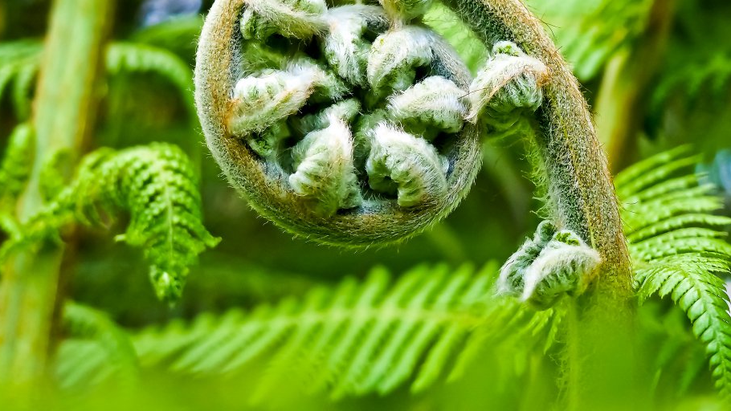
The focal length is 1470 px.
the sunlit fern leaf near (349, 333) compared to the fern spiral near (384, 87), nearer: fern spiral
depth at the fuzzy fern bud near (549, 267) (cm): 36.2
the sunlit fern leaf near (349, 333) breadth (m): 0.044
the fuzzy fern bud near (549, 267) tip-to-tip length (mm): 26
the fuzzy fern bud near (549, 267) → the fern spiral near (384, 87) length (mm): 65
